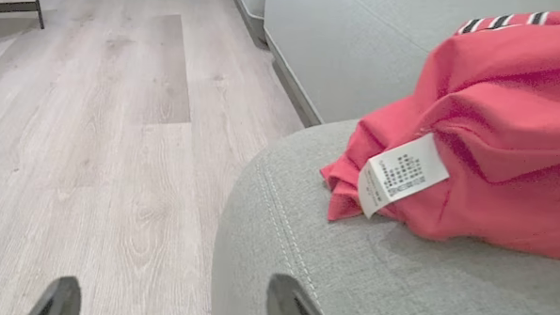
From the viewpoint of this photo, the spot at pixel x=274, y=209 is 0.4 meters away.
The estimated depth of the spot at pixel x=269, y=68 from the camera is 1.7 meters.
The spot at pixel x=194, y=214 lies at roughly 0.9 meters from the camera.
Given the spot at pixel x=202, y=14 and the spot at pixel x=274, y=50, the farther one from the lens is the spot at pixel x=202, y=14.
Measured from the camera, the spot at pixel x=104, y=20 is 2.3 meters away.
